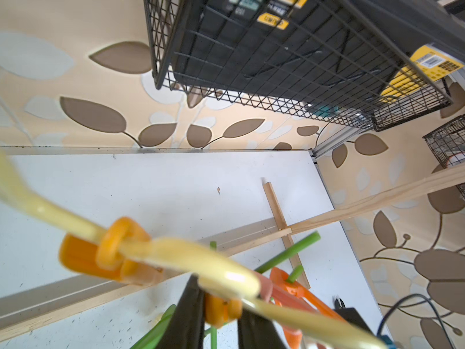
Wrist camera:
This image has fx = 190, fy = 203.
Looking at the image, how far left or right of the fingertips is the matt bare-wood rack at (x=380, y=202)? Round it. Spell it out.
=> twenty-nine centimetres right
